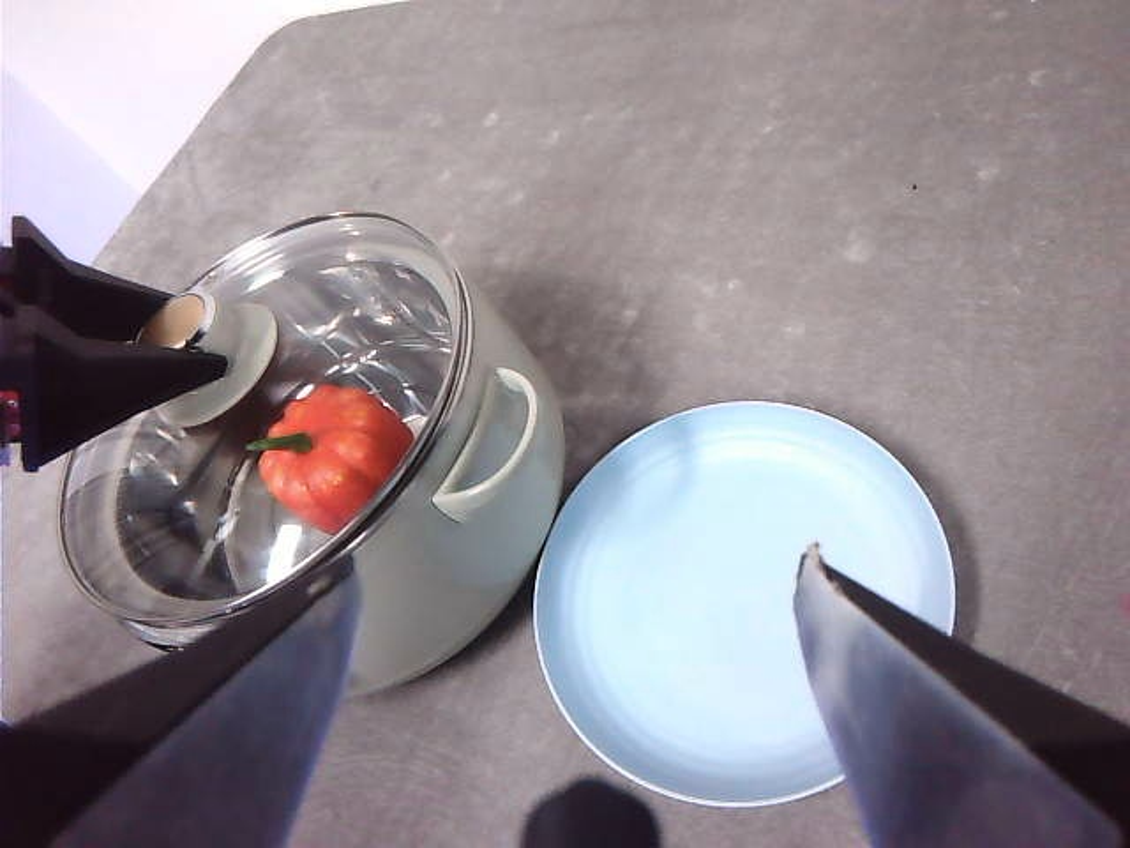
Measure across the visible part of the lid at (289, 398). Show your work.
Real size ~ 23.2 cm
Opposite edges: (129, 621), (410, 230)
Apparent size = sqrt((410 - 129)**2 + (621 - 230)**2) = 481 px
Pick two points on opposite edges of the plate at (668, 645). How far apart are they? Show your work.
Real size ~ 19.8 cm
Opposite edges: (611, 763), (859, 431)
Apparent size = sqrt((859 - 611)**2 + (763 - 431)**2) = 414 px
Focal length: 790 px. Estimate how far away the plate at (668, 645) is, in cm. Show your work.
Depth = focal length * real size / apparent size = 790 * 19.8 / 414 = 37.8 cm
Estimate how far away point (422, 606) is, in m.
0.378
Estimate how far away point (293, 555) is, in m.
0.469
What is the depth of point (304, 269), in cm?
47.4
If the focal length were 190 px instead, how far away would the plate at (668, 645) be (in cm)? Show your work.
Depth = focal length * real size / apparent size = 190 * 19.8 / 414 = 9.1 cm
